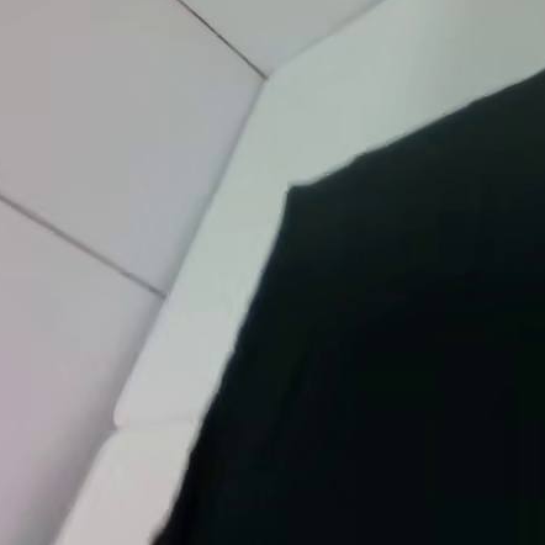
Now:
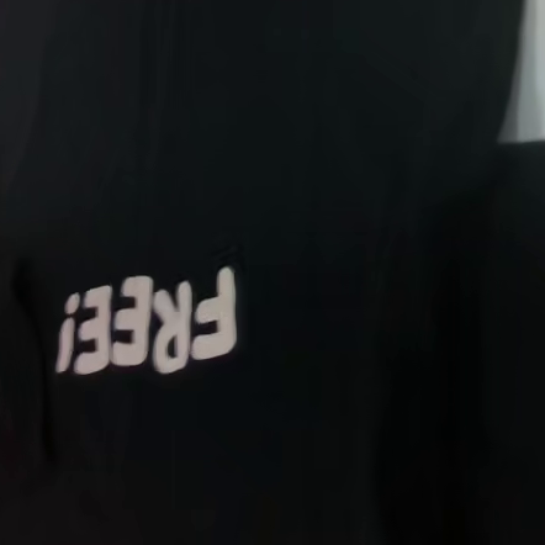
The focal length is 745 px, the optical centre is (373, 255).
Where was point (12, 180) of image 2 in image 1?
[240, 473]
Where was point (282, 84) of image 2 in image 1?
out of view
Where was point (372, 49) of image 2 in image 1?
out of view
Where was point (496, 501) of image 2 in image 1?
out of view
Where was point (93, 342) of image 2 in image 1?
out of view
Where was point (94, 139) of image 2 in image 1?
[333, 461]
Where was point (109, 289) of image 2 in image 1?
out of view
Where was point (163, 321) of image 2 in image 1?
out of view
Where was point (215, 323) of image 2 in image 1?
out of view
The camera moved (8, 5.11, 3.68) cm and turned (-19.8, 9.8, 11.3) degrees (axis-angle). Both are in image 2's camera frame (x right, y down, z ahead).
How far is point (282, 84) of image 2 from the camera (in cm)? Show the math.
In image 1: out of view, so can't triangulate
Estimated depth ≈ 41.0 cm
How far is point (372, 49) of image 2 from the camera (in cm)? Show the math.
In image 1: out of view, so can't triangulate
Estimated depth ≈ 37.3 cm
